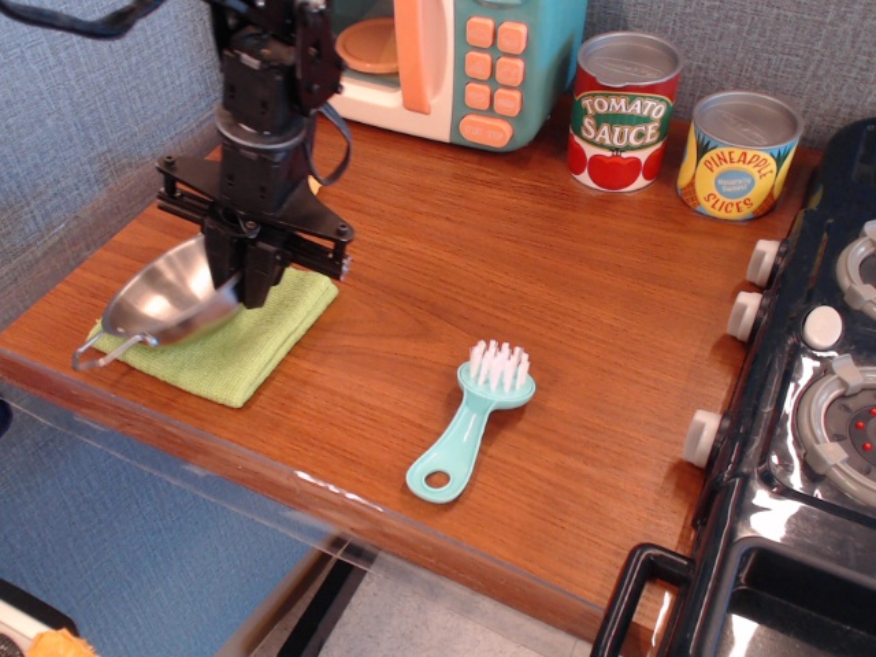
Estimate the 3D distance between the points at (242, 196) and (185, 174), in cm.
3.5
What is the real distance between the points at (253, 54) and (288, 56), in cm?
1.4
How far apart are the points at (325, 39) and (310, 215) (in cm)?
9.0
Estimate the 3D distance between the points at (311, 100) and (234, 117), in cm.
3.6
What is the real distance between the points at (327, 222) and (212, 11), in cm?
10.9
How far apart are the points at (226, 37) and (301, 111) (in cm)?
4.3
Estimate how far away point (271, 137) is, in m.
0.366
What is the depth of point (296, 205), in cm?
40.9
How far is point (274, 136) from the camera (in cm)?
36.6
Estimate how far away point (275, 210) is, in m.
0.400
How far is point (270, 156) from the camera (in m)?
0.374
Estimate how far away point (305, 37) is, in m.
0.330
